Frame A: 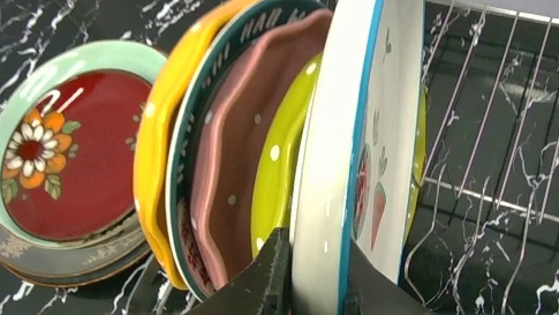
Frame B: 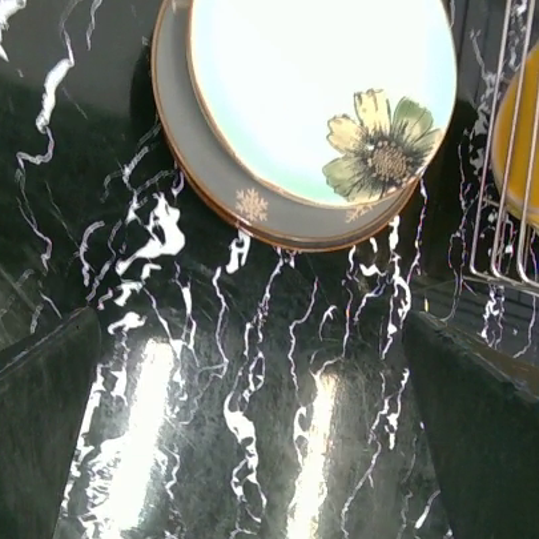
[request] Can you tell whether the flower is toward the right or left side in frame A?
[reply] Left
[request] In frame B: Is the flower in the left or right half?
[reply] Right
